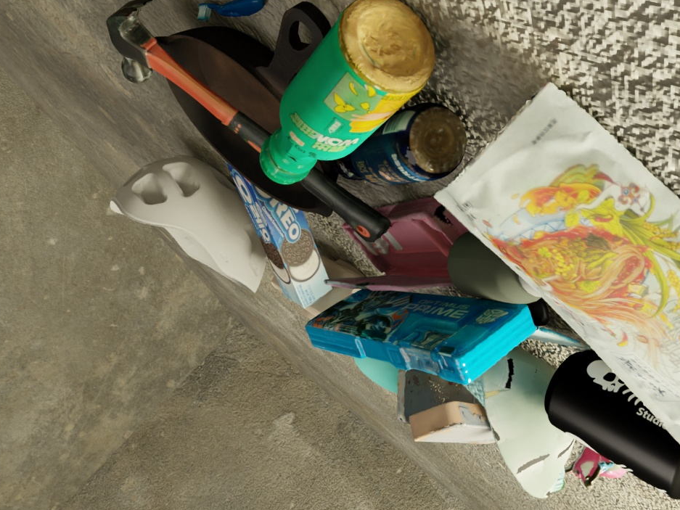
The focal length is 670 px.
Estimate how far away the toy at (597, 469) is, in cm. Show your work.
Edges: (583, 448), (622, 476)
True size: about 6.0 cm
Apparent size = sqrt((622 - 583)^2 + (476 - 448)^2) = 48 px
Distance from the camera = focal length * true size / apparent size = 670 * 6.0 / 48 = 83.8 cm
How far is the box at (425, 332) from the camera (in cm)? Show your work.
Edges: (322, 312), (578, 344)
True size: about 25.2 cm
Apparent size = sqrt((578 - 322)^2 + (344 - 312)^2) = 258 px
Distance from the camera = focal length * true size / apparent size = 670 * 25.2 / 258 = 65.4 cm
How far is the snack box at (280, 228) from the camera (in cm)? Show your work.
Edges: (234, 167), (293, 301)
True size: about 19.6 cm
Apparent size = sqrt((293 - 234)^2 + (301 - 167)^2) = 146 px
Distance from the camera = focal length * true size / apparent size = 670 * 19.6 / 146 = 89.9 cm
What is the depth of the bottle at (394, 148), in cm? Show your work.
Edges: (339, 171), (465, 130)
True size: about 10.7 cm
Apparent size = sqrt((465 - 339)^2 + (171 - 130)^2) = 133 px
Distance from the camera = focal length * true size / apparent size = 670 * 10.7 / 133 = 53.9 cm
